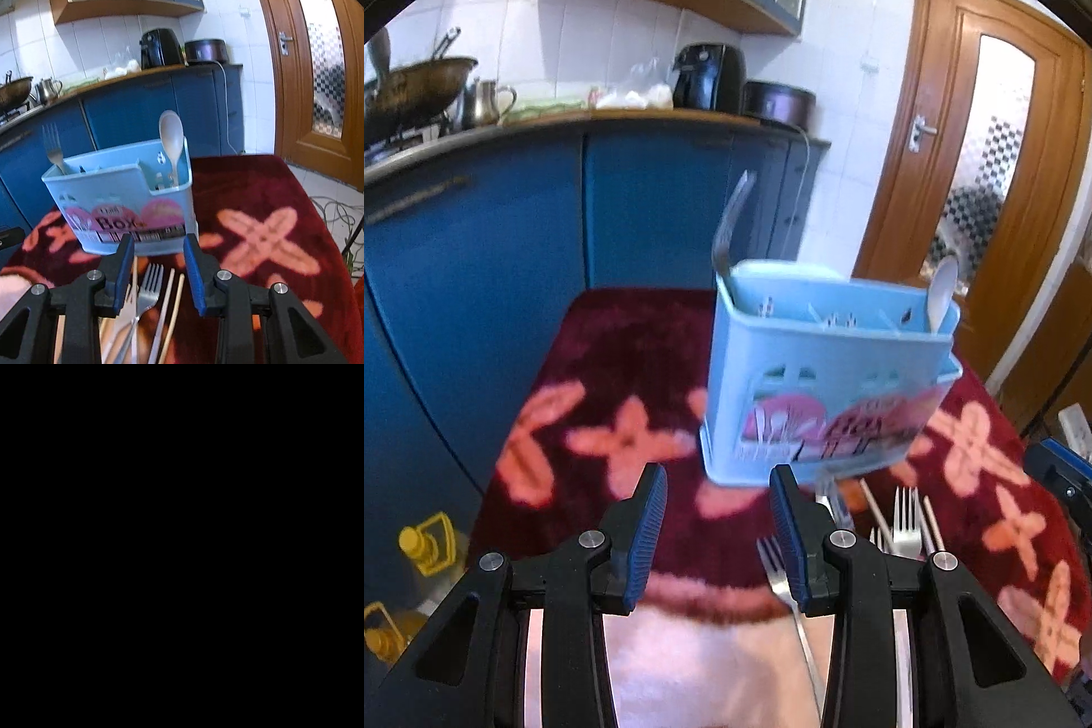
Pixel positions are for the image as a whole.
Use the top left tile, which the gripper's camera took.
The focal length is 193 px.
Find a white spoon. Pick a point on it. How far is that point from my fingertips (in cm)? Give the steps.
Where the fingertips would meet: pixel (159, 243), depth ≈ 12.9 cm
White spoon: pixel (172, 142), depth ≈ 22.5 cm
Forward = object depth - fingertip depth = 22.5 - 12.9 = 9.6 cm
Right of the fingertips ≈ 1.6 cm
Down from the fingertips ≈ -9.4 cm
Total distance = sqrt(forward^2 + right^2 + down^2) = sqrt(9.6^2 + 1.6^2 + (-9.4)^2) = 13.5 cm
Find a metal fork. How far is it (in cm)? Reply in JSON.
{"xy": [54, 153], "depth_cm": 25.2}
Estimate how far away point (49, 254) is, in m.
0.29
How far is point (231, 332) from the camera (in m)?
0.05
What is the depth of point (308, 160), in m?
1.13
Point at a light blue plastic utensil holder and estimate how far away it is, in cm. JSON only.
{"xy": [125, 205], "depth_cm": 21.7}
